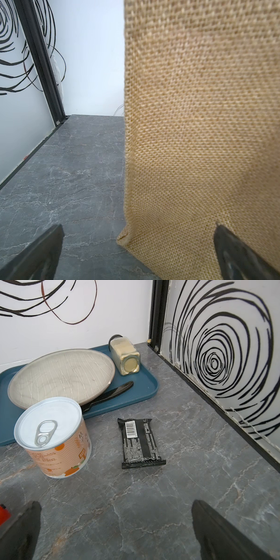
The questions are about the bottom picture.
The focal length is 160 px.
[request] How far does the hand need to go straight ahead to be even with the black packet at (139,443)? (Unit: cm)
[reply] 10.9cm
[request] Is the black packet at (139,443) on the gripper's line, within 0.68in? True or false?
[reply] False
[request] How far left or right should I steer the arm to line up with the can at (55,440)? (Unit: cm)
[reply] 6.5cm to the left
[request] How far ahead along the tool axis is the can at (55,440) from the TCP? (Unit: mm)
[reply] 73mm
